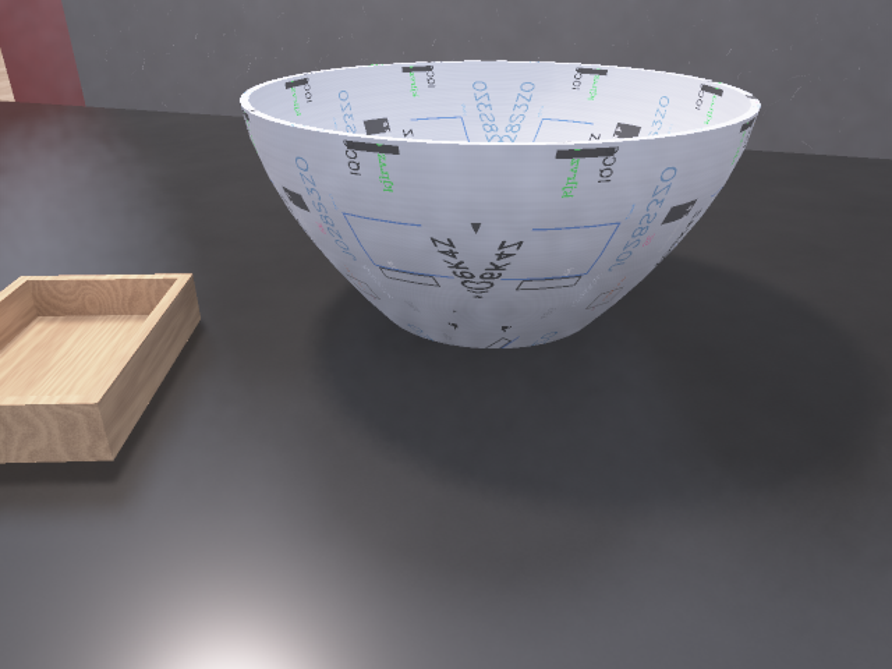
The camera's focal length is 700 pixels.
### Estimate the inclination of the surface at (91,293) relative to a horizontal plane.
Approx. 90°.

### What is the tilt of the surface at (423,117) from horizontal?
Approx. 67°.

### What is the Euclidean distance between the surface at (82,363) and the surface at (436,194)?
Approx. 13.4 cm.

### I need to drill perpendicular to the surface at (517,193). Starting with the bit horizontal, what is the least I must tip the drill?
Approx. 16°.

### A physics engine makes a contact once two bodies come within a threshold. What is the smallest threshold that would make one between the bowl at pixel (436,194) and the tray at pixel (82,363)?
Approx. 4.5 cm.

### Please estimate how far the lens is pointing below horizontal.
Approx. 28°.

